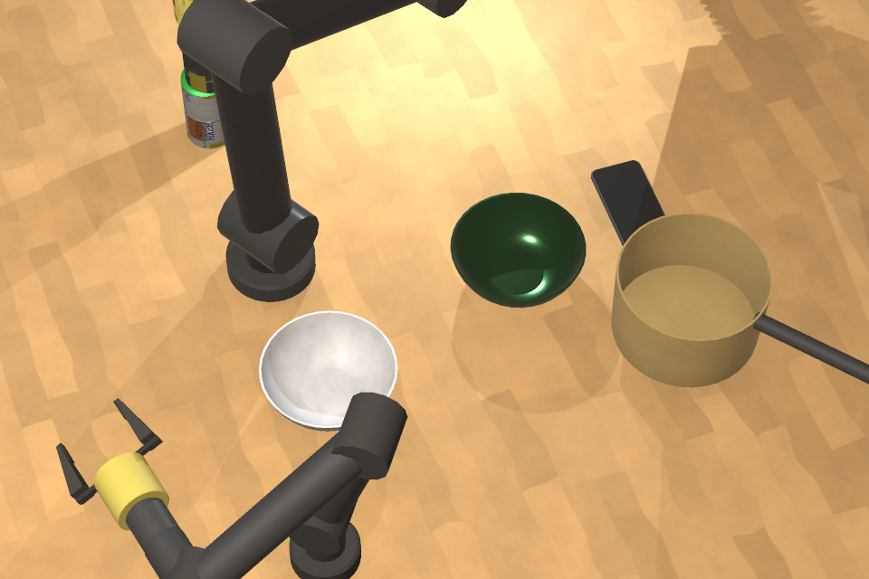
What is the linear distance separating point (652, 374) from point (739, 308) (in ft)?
0.534

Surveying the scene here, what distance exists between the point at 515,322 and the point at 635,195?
0.264 metres

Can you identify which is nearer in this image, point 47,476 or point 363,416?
point 363,416

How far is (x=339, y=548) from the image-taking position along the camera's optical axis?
100.54 inches

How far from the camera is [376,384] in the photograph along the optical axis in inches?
109.71

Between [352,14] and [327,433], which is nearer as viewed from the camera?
[352,14]

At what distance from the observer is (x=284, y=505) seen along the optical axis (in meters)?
2.375

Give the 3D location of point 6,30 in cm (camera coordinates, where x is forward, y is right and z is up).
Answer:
(313.6, -61.8, 37.5)

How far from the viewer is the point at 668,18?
3.167 meters

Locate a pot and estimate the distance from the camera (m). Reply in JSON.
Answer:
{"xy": [701, 303], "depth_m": 2.879}

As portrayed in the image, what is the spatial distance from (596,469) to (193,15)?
2.527 feet

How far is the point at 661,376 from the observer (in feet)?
9.194

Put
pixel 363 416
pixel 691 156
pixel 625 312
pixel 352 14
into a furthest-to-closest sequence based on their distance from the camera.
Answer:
pixel 691 156 > pixel 625 312 > pixel 352 14 > pixel 363 416

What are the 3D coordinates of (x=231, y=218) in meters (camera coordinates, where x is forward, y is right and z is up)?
(2.802, -0.262, 0.092)

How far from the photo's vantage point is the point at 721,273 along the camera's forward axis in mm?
2901

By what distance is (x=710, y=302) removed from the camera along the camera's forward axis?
2880 millimetres

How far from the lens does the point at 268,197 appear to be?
8.908 ft

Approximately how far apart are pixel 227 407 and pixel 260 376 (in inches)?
2.94
